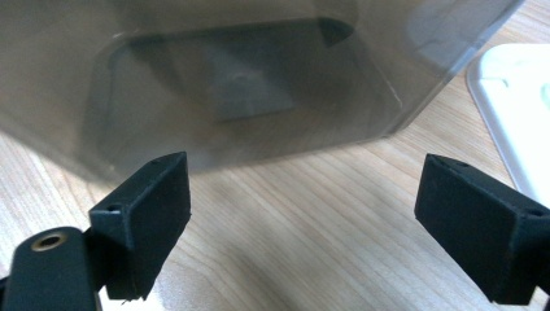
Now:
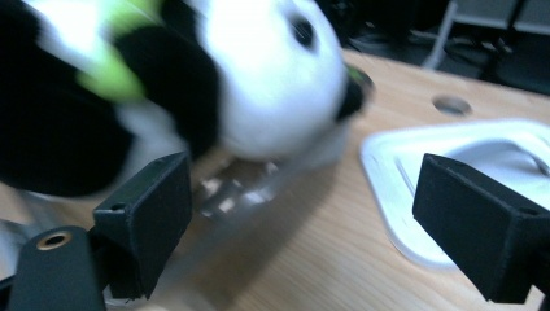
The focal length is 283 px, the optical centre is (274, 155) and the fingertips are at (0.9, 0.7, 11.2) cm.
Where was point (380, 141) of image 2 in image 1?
[502, 59]
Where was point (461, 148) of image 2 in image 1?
out of view
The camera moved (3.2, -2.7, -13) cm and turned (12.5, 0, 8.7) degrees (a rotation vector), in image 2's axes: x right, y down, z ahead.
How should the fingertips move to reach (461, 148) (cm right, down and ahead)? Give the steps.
Same point in image 1: out of view, so can't triangulate
Depth ~ 28.6 cm
Right of the camera = (x - centre x) * depth / focal length = (461 - 274) * 28.6 / 283 = 18.9 cm
Down from the camera = (y - centre y) * depth / focal length = (148 - 155) * 28.6 / 283 = -0.7 cm
Offset = (right, down, depth) - fingertips = (18.9, -0.7, 28.6) - (0.9, 0.7, 11.2) = (18.0, -1.4, 17.4) cm
Between the fingers? no
